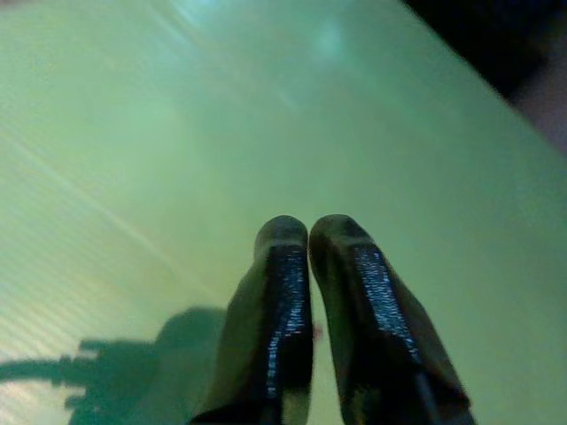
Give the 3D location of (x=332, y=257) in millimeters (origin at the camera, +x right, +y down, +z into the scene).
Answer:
(11, 10, 79)

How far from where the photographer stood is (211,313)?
5.64 inches

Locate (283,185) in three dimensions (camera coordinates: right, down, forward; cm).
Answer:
(-0.1, -1.4, 19.7)

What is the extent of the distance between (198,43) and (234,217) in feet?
0.401

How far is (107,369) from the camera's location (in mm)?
117

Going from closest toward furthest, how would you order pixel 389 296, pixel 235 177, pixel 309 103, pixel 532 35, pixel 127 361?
pixel 389 296 → pixel 127 361 → pixel 235 177 → pixel 309 103 → pixel 532 35

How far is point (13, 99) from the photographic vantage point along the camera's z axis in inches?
5.68

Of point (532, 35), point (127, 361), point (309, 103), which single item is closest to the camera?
point (127, 361)

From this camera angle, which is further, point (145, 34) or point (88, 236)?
point (145, 34)

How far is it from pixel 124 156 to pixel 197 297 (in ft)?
0.228

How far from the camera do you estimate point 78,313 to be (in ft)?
0.395

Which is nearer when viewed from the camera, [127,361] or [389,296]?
[389,296]

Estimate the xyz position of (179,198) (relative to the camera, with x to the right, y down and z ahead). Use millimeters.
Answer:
(-47, -6, 160)

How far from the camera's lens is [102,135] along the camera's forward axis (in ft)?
0.513

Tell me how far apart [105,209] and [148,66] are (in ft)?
0.296

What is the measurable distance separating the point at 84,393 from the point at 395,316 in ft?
0.335

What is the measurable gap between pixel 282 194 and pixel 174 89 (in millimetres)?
80

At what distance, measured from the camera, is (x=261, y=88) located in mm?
232

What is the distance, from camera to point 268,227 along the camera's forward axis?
0.096 meters

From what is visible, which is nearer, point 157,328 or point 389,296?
point 389,296

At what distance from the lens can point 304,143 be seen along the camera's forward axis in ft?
0.739

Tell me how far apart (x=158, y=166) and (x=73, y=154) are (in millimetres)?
33

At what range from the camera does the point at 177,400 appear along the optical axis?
123 millimetres
